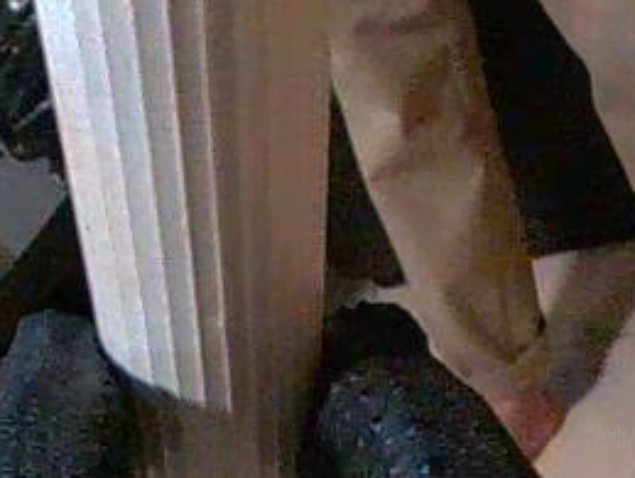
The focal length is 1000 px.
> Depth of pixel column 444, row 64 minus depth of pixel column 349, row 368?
Around 65.4 centimeters
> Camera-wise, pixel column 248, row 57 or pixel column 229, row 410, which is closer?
Pixel column 248, row 57
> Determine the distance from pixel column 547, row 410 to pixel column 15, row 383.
Around 89.7 centimeters
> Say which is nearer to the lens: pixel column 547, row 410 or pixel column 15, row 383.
Pixel column 15, row 383
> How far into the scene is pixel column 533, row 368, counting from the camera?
Around 92.1 centimeters
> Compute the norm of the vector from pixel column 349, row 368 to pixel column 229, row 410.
Around 1.1 centimeters
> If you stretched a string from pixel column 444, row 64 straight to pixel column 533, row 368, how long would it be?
Around 31.9 centimeters
